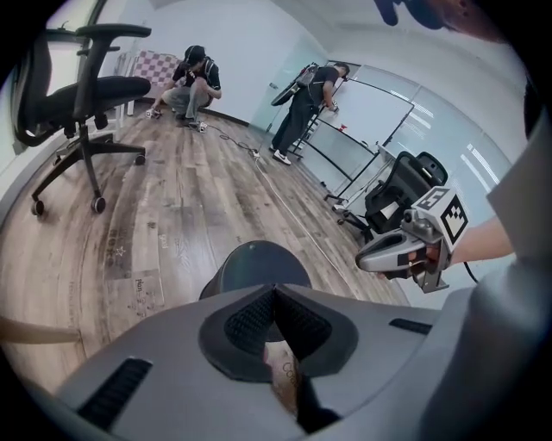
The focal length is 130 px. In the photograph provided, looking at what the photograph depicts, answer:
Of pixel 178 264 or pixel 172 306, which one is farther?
pixel 178 264

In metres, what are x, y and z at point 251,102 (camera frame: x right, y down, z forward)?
(-0.419, -2.337, 2.036)

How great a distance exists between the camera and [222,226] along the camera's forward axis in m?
0.578

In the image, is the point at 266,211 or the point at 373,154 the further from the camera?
the point at 373,154

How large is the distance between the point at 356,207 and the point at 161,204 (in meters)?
1.974

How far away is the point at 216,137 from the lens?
1293mm

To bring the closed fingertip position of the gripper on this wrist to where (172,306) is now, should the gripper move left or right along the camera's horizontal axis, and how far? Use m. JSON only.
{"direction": "left", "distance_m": 0.306}

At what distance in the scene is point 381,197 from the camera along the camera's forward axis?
96.8cm

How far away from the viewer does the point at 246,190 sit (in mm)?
863

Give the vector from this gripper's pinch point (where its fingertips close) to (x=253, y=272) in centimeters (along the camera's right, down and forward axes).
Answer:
(-4.2, 3.9, 11.0)

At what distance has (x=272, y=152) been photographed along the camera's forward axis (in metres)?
1.886

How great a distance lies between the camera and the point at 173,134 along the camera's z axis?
0.904 meters

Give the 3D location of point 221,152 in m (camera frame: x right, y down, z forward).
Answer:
(-0.471, -0.623, 1.070)

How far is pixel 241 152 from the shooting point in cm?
131.6

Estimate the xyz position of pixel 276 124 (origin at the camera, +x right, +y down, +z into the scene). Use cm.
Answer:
(8.8, -221.9, 259.2)

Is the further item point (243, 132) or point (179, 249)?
point (243, 132)

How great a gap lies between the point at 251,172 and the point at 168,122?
3.949ft

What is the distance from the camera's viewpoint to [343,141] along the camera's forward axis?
63.64 inches

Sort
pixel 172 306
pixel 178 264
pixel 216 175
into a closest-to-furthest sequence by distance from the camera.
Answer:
pixel 172 306
pixel 178 264
pixel 216 175

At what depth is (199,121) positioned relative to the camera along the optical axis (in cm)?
113.5

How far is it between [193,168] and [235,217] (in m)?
0.468

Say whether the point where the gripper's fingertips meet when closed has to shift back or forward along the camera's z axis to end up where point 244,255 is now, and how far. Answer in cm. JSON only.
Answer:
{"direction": "forward", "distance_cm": 12.3}

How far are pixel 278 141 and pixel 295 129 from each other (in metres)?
0.309

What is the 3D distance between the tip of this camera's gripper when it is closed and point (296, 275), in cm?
17.0

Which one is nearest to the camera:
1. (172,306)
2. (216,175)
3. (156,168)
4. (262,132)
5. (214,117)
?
(172,306)

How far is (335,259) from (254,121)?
298.6cm

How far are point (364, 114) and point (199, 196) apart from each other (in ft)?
7.001
